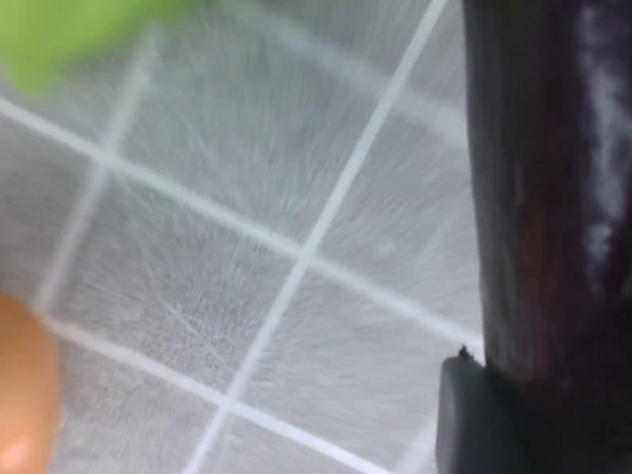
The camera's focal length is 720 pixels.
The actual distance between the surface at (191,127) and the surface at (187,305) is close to 1.6 in.
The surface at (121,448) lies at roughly 6.6 in from the camera.
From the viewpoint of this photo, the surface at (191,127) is 5.9 in away.
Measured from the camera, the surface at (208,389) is 6.5 in away.
